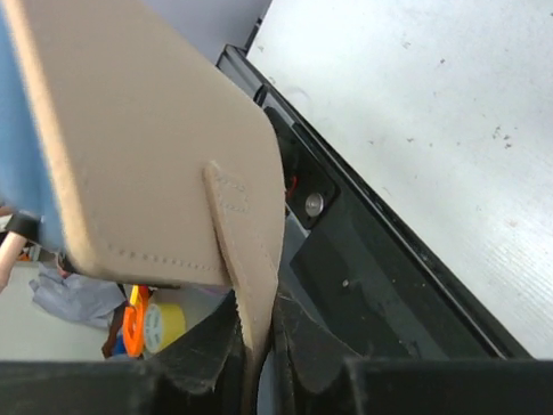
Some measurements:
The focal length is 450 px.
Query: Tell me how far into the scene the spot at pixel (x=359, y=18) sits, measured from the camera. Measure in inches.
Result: I'd say 21.5 in.
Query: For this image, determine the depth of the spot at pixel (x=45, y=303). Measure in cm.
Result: It's roughly 260.2 cm from the lens.
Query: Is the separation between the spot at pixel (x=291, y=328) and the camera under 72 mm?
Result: No.
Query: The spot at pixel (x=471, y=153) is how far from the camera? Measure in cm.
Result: The camera is 41.2 cm from the spot at pixel (x=471, y=153).
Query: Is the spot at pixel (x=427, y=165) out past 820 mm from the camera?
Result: No.
